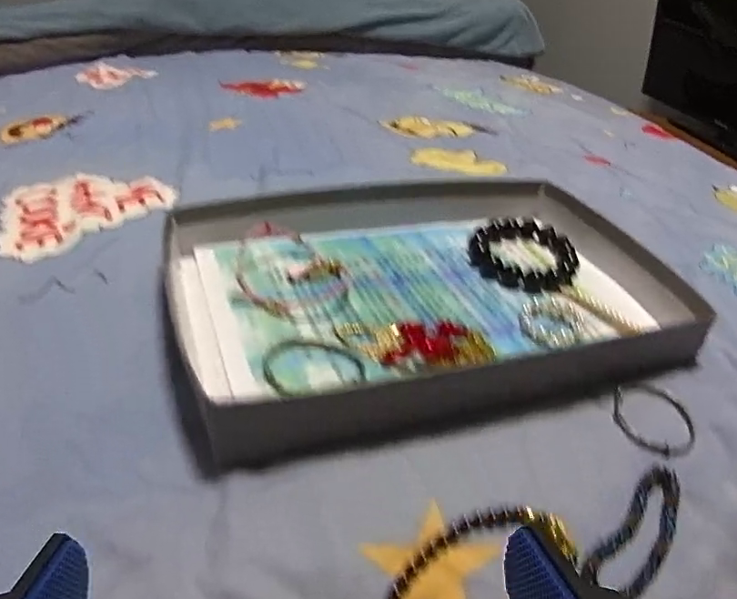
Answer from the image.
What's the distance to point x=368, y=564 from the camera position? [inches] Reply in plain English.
Roughly 7.1 inches from the viewpoint.
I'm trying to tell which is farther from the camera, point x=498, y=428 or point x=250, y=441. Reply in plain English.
Point x=498, y=428 is farther.
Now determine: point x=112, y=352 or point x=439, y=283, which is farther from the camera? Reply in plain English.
The more distant is point x=439, y=283.
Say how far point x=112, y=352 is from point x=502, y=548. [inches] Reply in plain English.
Roughly 8.1 inches in a straight line.
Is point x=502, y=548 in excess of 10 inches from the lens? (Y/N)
N
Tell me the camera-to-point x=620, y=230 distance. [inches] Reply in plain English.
It's roughly 14.6 inches from the lens.
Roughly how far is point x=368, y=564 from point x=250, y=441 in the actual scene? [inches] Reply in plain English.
2.6 inches
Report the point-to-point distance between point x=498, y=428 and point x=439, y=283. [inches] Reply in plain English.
Just about 4.9 inches.
